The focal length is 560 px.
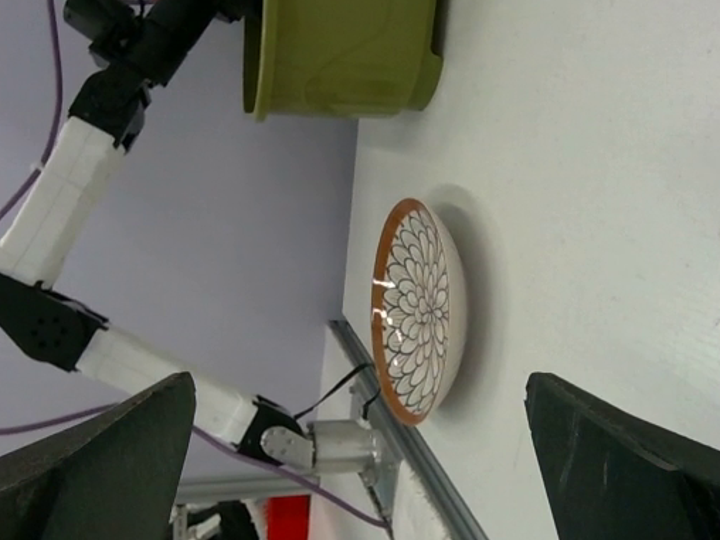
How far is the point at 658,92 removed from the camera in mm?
268

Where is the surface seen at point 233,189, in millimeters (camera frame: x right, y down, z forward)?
(-187, -119, 831)

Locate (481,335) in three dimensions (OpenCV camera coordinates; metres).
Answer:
(0.095, 0.051, 0.434)

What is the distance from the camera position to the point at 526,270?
1.233 feet

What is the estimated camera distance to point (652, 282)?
0.873ft

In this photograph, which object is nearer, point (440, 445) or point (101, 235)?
point (440, 445)

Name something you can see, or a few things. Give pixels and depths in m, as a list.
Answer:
- olive-green rectangular plastic bin (330, 24): 0.469 m

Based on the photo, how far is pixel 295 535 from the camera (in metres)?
1.09

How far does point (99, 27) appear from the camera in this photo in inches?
23.45

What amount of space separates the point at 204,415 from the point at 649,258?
0.48 m

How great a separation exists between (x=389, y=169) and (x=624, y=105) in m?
0.39

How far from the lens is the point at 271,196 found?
847 millimetres

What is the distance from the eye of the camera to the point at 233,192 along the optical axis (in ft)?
2.73

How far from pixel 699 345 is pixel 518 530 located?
0.20 metres

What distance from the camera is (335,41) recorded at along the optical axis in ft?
1.56

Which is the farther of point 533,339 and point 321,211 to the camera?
point 321,211

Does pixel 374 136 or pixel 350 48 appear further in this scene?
pixel 374 136

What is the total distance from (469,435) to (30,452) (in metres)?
0.40
